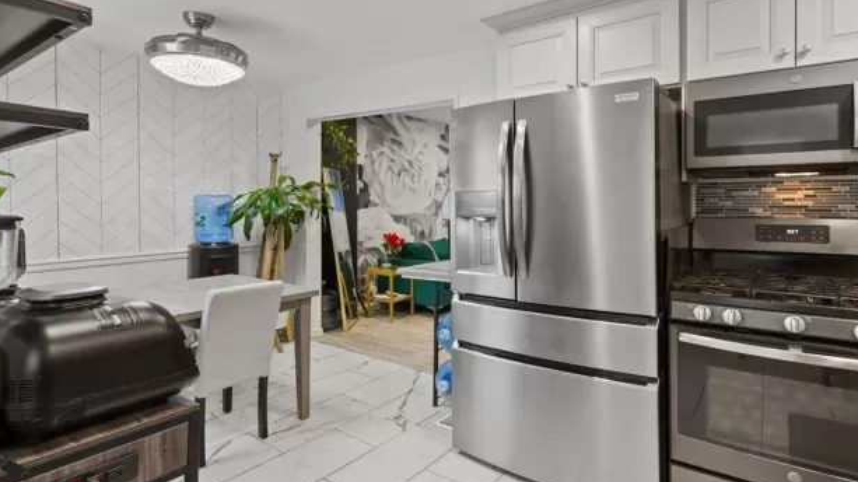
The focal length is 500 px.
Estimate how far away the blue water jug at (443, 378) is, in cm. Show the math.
Edge pixels: (444, 360), (444, 398)
True span ≈ 22.7 cm
Span in the image = 398 - 360 = 38 px
Depth = focal length * true span / span in the image = 500 * 22.7 / 38 = 298.7 cm
